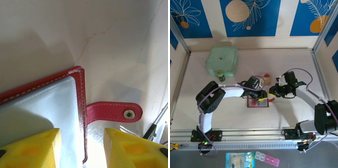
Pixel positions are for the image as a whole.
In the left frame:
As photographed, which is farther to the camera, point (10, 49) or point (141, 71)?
point (141, 71)

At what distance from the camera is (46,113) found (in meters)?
0.081

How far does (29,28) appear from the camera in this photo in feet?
0.218

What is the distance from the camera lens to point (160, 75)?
0.280 meters

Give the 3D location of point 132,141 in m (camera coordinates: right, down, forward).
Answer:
(0.025, 0.030, 0.071)

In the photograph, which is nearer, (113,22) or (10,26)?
(10,26)

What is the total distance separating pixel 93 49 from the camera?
0.106 meters

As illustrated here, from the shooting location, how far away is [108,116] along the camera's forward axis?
128 mm

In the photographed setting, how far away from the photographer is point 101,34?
0.354 feet

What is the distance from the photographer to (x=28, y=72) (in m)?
0.073

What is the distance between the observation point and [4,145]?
0.224 feet

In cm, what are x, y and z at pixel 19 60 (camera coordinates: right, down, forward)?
(-3.2, -1.2, 6.7)

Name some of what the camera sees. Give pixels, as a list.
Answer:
- shiny clear sheet (100,129)

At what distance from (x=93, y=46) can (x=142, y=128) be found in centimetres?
27.2

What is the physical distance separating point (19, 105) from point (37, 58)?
0.027m

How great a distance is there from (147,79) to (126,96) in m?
0.069

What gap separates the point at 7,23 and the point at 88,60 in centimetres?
6.0

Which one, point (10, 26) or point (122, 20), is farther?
point (122, 20)
